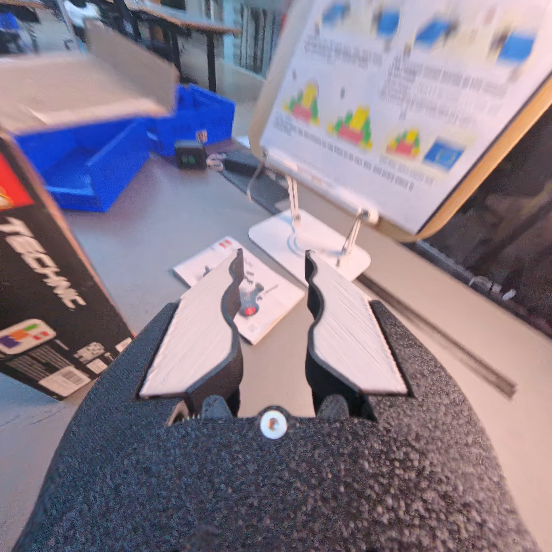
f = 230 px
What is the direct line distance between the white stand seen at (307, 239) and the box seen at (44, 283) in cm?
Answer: roughly 40.1 cm
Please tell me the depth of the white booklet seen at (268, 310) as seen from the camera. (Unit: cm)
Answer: roughly 36.9 cm
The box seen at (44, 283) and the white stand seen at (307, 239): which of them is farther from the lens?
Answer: the white stand
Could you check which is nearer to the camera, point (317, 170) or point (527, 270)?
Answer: point (317, 170)
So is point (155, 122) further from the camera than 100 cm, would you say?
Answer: no
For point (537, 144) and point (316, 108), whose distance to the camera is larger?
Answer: point (537, 144)
